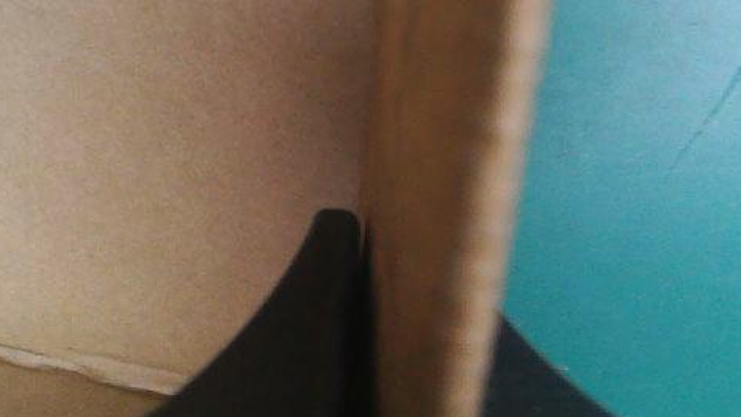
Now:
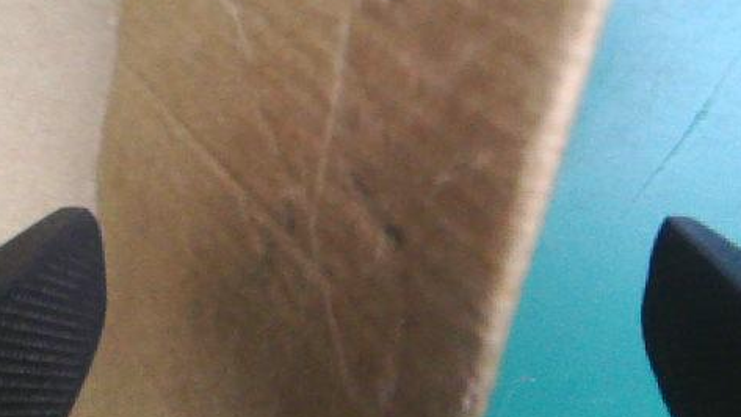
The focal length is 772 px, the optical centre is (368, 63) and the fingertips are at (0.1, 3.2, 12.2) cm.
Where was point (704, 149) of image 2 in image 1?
out of view
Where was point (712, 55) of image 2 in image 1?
out of view
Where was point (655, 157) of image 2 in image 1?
[694, 119]
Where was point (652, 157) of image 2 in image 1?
[690, 119]
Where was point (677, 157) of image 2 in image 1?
[719, 117]
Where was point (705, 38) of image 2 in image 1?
out of view
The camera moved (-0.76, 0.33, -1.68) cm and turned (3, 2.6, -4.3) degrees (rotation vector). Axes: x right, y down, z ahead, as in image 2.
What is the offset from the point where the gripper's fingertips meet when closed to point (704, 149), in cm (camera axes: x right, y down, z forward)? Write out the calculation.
Same point in image 1: out of view, so can't triangulate
Estimated depth ≈ 17.9 cm
Right of the camera = (x - centre x) · depth / focal length = (704 - 368) · 17.9 / 772 = 7.8 cm
Down from the camera = (y - centre y) · depth / focal length = (149 - 63) · 17.9 / 772 = 2.0 cm
Offset = (right, down, depth) - fingertips = (7.8, 2.0, 17.9) - (0.1, 3.2, 12.2) = (7.7, -1.2, 5.7) cm
Between the fingers? no
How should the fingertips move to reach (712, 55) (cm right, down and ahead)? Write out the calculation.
Same point in image 1: out of view, so can't triangulate
Estimated depth ≈ 17.2 cm
Right of the camera = (x - centre x) · depth / focal length = (712 - 368) · 17.2 / 772 = 7.7 cm
Down from the camera = (y - centre y) · depth / focal length = (55 - 63) · 17.2 / 772 = -0.2 cm
Offset = (right, down, depth) - fingertips = (7.7, -0.2, 17.2) - (0.1, 3.2, 12.2) = (7.6, -3.4, 5.0) cm
Between the fingers? no
